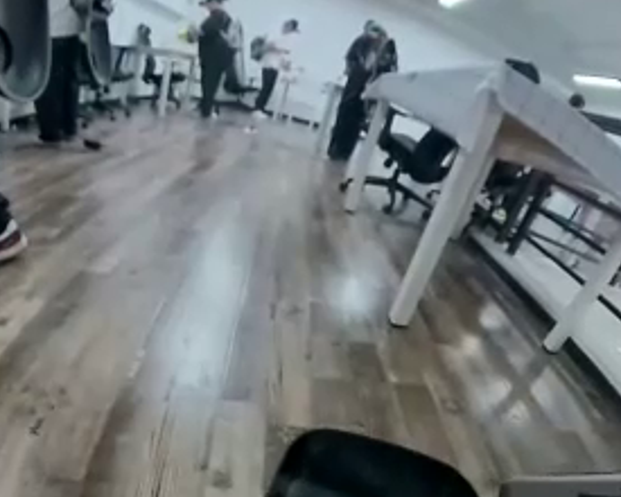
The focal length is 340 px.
* **the surface at (466, 242)/the surface at (506, 274) closer to camera:** The surface at (506, 274)
* **the surface at (224, 471) depth:** 48.2 centimetres
* **spatial distance the surface at (224, 471) to the surface at (436, 227):** 75.0 centimetres
* **depth of the surface at (231, 132):** 352.3 centimetres
* **estimated 3D distance, the surface at (238, 324) to the surface at (231, 132):** 306.0 centimetres
